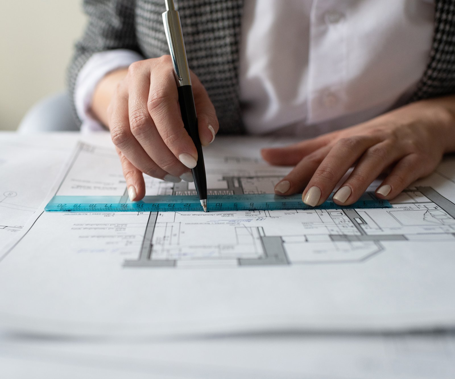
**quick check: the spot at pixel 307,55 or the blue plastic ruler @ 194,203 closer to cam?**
blue plastic ruler @ 194,203

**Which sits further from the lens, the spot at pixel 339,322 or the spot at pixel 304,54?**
spot at pixel 304,54

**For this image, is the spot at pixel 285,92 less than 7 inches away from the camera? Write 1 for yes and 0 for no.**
0

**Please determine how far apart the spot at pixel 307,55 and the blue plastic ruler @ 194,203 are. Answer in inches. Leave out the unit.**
6.6

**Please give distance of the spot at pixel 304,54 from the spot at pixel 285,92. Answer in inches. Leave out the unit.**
1.3

